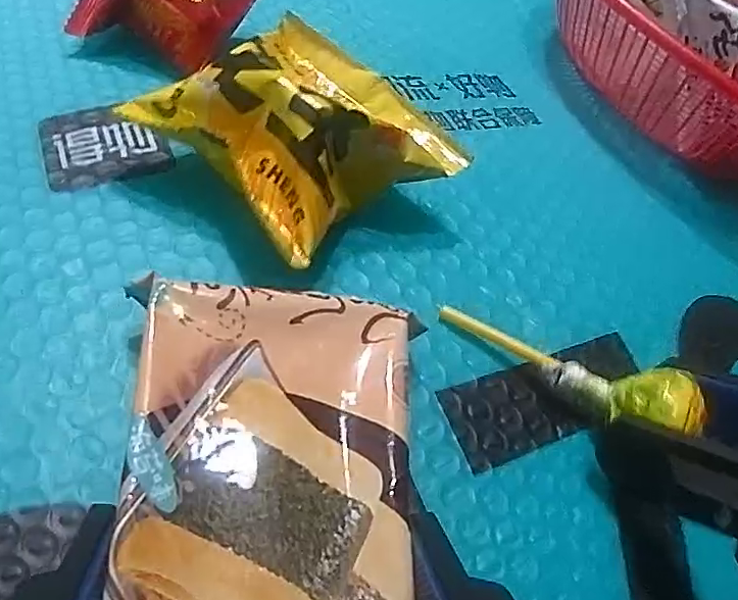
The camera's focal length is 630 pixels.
Checking the spot at (x=287, y=460) against the spot at (x=552, y=22), the one with less depth is the spot at (x=287, y=460).
When the spot at (x=438, y=271) and the spot at (x=658, y=179) are compared by distance to the camera, the closer is the spot at (x=438, y=271).
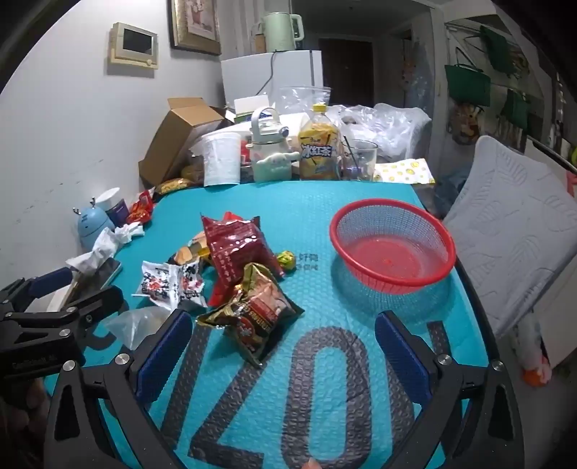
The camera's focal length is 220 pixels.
Checking the spot at (x=160, y=319) against the spot at (x=199, y=241), the one with less depth is the spot at (x=160, y=319).
When the spot at (x=152, y=110) and the spot at (x=336, y=63) are compared by distance to the camera, the closer is the spot at (x=152, y=110).
